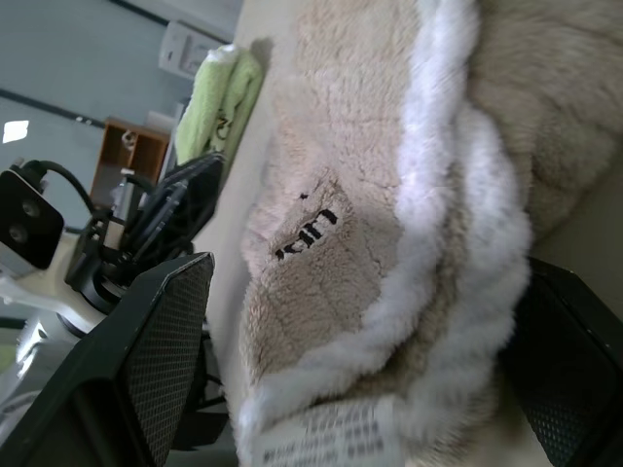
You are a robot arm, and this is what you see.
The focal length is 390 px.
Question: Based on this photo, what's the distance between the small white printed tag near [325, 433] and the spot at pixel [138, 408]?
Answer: 1.2 inches.

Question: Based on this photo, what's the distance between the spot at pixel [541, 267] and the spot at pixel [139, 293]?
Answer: 2.9 inches.

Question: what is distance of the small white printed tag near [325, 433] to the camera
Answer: 2.6 inches.

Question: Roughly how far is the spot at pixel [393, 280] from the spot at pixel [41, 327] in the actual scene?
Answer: 9.7 inches.

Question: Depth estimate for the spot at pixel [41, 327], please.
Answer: 9.2 inches.

